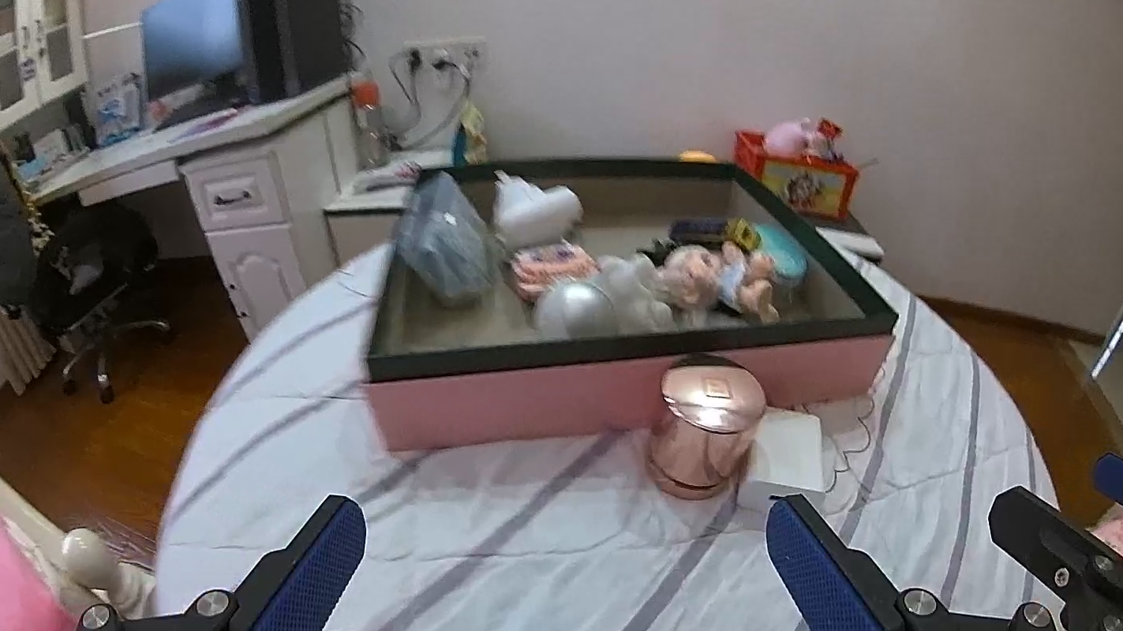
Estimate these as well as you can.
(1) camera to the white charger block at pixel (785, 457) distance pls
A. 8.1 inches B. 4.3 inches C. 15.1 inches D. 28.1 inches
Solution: A
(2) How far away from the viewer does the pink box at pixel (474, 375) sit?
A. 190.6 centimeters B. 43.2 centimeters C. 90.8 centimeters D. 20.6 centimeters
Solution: D
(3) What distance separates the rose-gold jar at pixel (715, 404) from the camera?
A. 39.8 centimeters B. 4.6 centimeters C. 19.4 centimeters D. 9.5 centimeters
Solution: C
